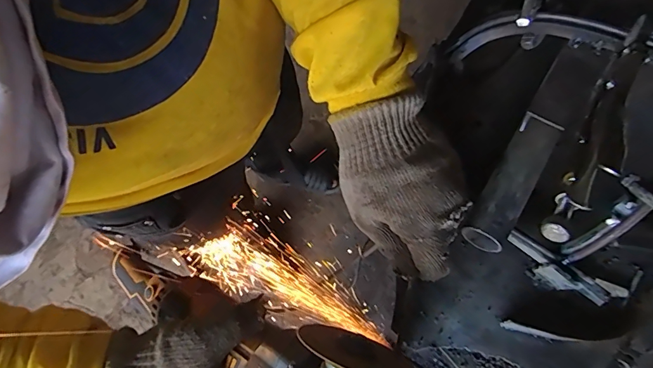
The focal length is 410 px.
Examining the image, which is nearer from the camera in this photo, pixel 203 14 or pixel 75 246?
pixel 203 14

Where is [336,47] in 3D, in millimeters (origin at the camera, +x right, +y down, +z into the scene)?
(7, -88, 266)

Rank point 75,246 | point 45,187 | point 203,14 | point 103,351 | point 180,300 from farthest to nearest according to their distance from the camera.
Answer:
point 75,246
point 180,300
point 103,351
point 203,14
point 45,187

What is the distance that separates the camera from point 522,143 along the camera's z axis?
32.7cm

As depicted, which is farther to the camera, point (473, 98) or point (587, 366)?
point (473, 98)

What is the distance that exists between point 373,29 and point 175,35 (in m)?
0.119

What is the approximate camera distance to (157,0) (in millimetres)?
220

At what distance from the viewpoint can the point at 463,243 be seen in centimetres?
34.6

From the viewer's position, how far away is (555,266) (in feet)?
1.018

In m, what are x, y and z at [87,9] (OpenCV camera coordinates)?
(-0.117, -0.086, 0.202)

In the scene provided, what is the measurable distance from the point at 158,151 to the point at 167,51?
74 mm

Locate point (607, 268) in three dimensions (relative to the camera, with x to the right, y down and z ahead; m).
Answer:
(0.234, 0.070, 0.342)

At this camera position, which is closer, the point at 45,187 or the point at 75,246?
the point at 45,187

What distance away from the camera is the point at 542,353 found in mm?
322

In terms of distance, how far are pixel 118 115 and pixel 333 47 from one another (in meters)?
0.137

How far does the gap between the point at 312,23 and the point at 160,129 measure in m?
0.120

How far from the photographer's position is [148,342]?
1.034 feet

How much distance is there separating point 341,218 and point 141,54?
3.327 feet

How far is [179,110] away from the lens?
0.259 m

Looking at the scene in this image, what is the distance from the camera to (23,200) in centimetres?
18.0

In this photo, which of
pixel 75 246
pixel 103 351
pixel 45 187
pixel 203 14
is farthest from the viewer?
pixel 75 246

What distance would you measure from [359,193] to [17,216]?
0.196 metres

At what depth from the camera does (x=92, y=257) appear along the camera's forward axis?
3.918ft
